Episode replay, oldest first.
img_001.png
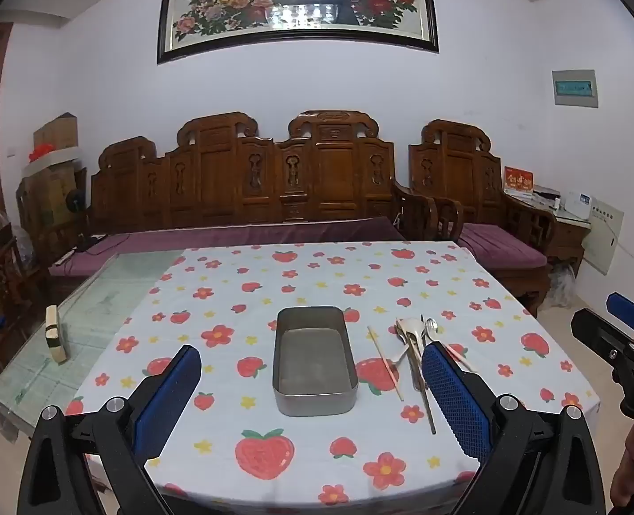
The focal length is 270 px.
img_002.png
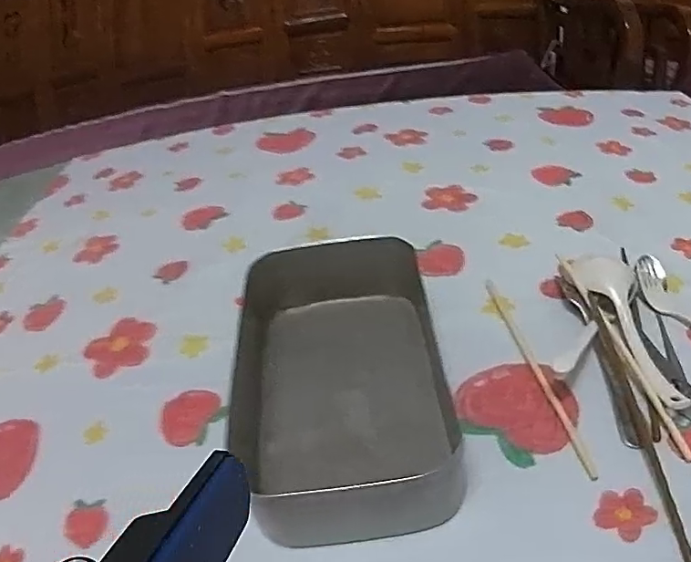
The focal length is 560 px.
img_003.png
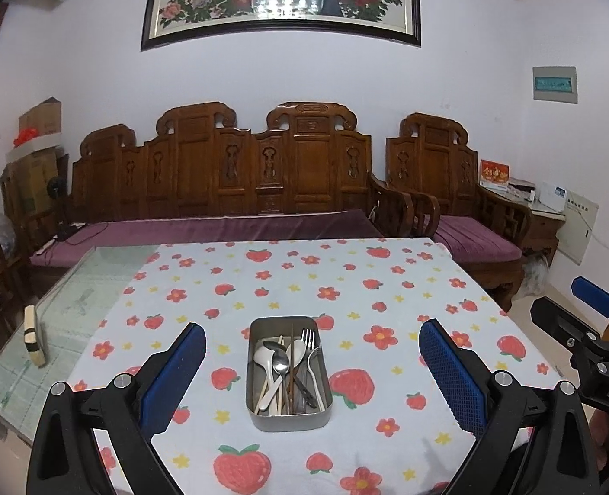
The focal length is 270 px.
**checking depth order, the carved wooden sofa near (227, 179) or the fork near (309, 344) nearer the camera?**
The fork.

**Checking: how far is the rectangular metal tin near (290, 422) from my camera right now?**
0.31 m.

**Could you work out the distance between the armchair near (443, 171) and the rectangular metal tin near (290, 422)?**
1.69 m.

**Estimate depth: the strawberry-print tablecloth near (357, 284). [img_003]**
0.68 m.

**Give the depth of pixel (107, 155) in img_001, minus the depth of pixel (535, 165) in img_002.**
0.82 m.

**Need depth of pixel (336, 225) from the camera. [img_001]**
1.44 m.

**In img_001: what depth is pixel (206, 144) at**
1.46 m.

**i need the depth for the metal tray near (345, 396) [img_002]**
0.36 m.

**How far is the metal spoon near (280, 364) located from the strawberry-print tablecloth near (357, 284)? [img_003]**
0.34 m.

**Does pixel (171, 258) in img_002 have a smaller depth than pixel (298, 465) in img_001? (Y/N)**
N.

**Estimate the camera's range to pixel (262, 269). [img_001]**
0.78 m.

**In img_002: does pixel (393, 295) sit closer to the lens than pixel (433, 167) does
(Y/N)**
Y.

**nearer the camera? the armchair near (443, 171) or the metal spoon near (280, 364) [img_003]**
The metal spoon.

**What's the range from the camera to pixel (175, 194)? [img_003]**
1.46 m.

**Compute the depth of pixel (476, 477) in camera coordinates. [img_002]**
0.30 m.

